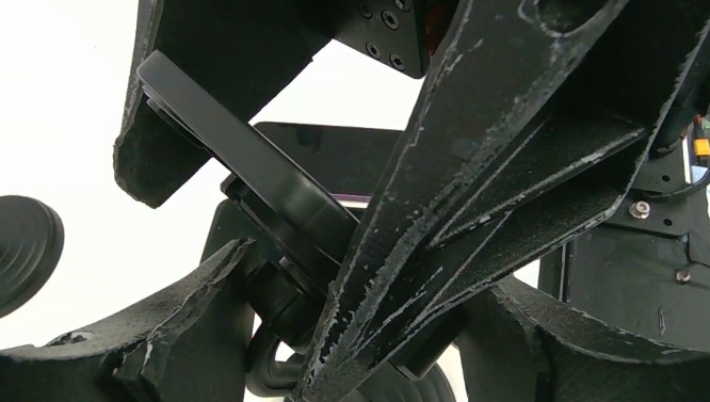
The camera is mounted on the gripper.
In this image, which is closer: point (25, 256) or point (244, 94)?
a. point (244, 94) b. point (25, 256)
a

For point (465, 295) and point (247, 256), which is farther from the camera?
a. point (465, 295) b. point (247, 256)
b

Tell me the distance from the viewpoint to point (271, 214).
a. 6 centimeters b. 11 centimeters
b

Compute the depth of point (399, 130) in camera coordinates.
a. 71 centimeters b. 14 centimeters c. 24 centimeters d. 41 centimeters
d

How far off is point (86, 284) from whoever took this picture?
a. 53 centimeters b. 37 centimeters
b

